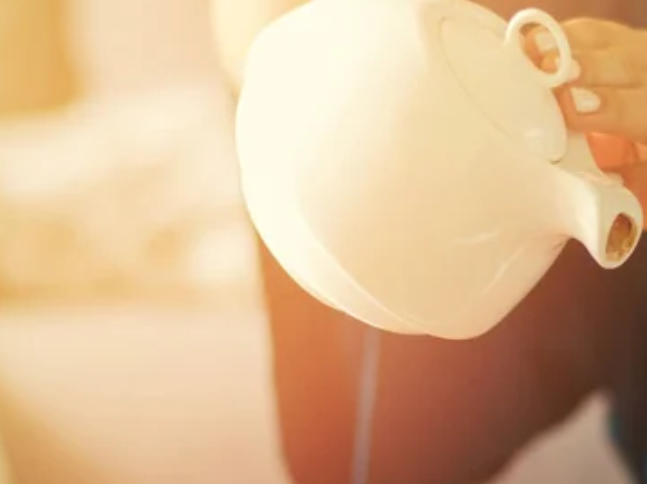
the white ceramic teapot span across: 11.1 centimeters
